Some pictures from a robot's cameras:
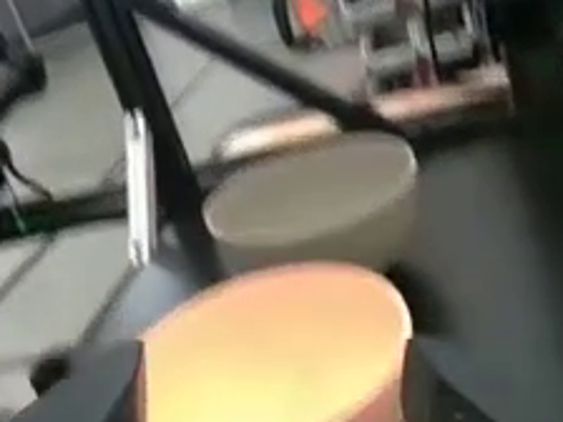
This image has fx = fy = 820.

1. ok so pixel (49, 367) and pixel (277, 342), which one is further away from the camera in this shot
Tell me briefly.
Of pixel (49, 367) and pixel (277, 342), the more remote from the camera is pixel (49, 367).
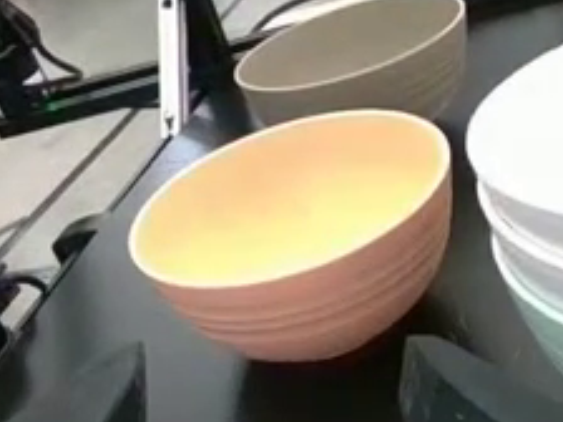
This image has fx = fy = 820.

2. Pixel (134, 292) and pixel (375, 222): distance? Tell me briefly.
distance from pixel (134, 292) to pixel (375, 222) is roughly 16 cm
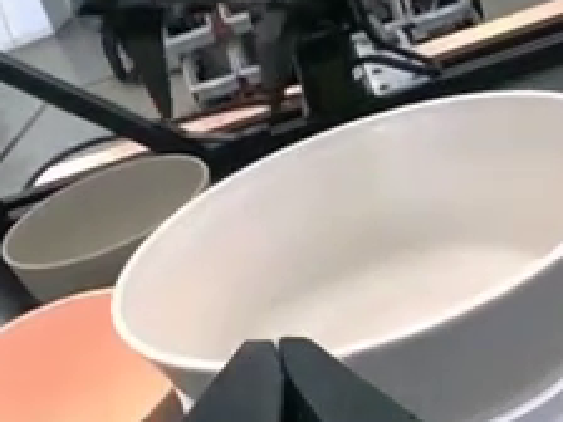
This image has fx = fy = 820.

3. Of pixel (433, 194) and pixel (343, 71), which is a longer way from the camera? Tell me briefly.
Out of pixel (433, 194) and pixel (343, 71), the one further from the camera is pixel (343, 71).
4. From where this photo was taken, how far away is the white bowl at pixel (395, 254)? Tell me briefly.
The white bowl at pixel (395, 254) appears at a camera distance of 34 cm.
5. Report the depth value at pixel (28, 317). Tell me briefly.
Looking through the camera, pixel (28, 317) is about 43 cm away.
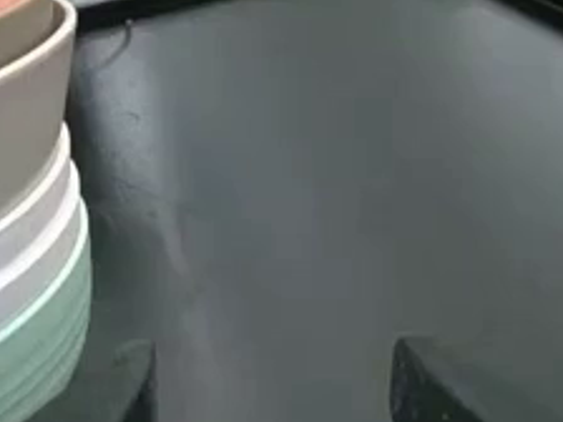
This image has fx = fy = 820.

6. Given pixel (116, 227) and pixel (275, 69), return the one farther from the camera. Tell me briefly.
Of pixel (116, 227) and pixel (275, 69), the one with the larger depth is pixel (275, 69).
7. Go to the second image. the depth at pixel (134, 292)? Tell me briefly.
In camera coordinates, pixel (134, 292) has a depth of 48 cm.
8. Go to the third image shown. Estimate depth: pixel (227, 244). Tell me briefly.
The camera is separated from pixel (227, 244) by 33 cm.
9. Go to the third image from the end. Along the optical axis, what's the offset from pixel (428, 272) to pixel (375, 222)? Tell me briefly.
The front-to-back separation from pixel (428, 272) back to pixel (375, 222) is 6 cm.
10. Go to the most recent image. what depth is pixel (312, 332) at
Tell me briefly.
Along the camera's viewing axis, pixel (312, 332) is 32 cm out.
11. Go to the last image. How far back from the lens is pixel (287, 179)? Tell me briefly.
From where the picture was taken, pixel (287, 179) is about 43 cm away.
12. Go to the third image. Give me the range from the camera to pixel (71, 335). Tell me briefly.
Looking through the camera, pixel (71, 335) is about 43 cm away.
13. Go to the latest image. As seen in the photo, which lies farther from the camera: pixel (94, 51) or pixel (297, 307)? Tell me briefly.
Of the pair pixel (94, 51) and pixel (297, 307), the one farther out is pixel (94, 51).
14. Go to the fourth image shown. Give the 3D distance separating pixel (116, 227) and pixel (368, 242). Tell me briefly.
In the real scene, pixel (116, 227) and pixel (368, 242) are separated by 13 cm, point to point.
